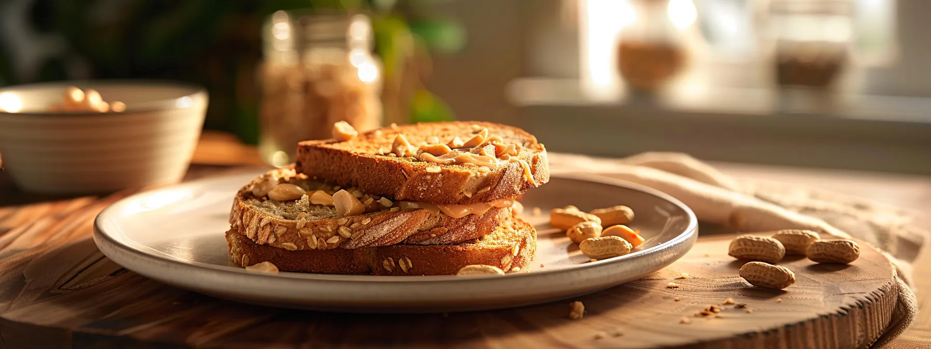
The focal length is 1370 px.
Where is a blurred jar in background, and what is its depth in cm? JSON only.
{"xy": [315, 80], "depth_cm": 95.5}
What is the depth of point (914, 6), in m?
1.273
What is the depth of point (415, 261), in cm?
59.1
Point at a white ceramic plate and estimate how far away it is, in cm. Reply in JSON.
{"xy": [205, 266], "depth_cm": 52.0}
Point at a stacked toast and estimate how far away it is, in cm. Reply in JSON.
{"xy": [394, 203], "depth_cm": 60.4}
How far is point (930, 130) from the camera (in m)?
1.243
